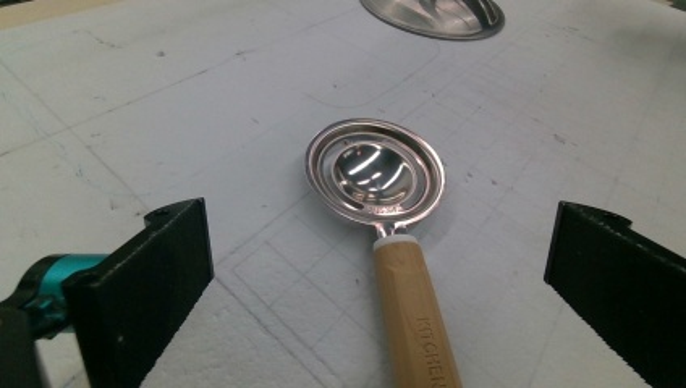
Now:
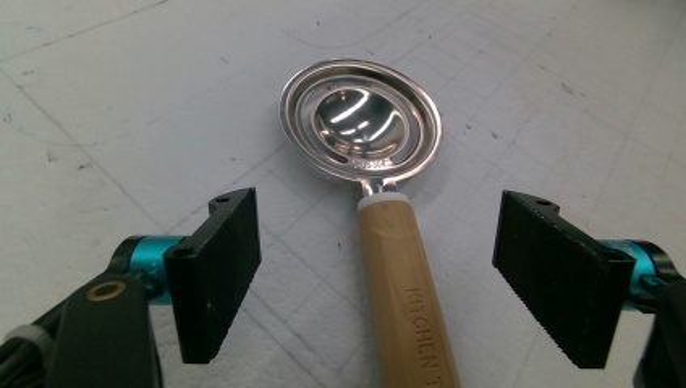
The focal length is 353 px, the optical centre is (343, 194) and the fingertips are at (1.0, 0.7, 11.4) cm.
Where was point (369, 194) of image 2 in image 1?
[383, 236]
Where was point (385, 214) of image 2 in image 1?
[397, 253]
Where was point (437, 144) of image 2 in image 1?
[442, 191]
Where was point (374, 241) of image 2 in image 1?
[388, 277]
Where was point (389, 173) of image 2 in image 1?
[400, 217]
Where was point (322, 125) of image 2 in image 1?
[341, 176]
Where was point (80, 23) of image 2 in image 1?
[135, 92]
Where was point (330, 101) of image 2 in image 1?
[348, 154]
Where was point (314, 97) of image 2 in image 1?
[334, 151]
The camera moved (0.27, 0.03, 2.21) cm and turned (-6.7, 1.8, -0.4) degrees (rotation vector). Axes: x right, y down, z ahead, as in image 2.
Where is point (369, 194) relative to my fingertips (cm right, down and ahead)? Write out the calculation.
Match in image 1: (383, 236)
Lens distortion: small
With the camera's turn undone = (383, 236) rotated by (6.7, -1.8, 0.4) degrees = (371, 195)
Disparity in x = 371 - 369 = 2 px, too small to triangulate
Depth by eye ≈ 14.0 cm
Right of the camera = (x - centre x) · depth / focal length = (369 - 343) · 14.0 / 353 = 1.0 cm
Down from the camera = (y - centre y) · depth / focal length = (194 - 194) · 14.0 / 353 = 0.0 cm
Offset = (right, down, depth) - fingertips = (1.0, 0.0, 14.0) - (1.0, 0.7, 11.4) = (0.0, -0.7, 2.6) cm
Between the fingers? no
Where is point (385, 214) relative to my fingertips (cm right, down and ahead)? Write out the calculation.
Match in image 1: (397, 253)
Lens distortion: small
With the camera's turn undone = (397, 253) rotated by (6.7, -1.8, 0.4) degrees = (385, 211)
Disparity in y = 211 - 214 = -3 px, too small to triangulate
Depth by eye ≈ 12.4 cm
Right of the camera = (x - centre x) · depth / focal length = (385 - 343) · 12.4 / 353 = 1.5 cm
Down from the camera = (y - centre y) · depth / focal length = (214 - 194) · 12.4 / 353 = 0.7 cm
Offset = (right, down, depth) - fingertips = (1.5, 0.7, 12.4) - (1.0, 0.7, 11.4) = (0.5, 0.0, 1.0) cm
Between the fingers? maybe
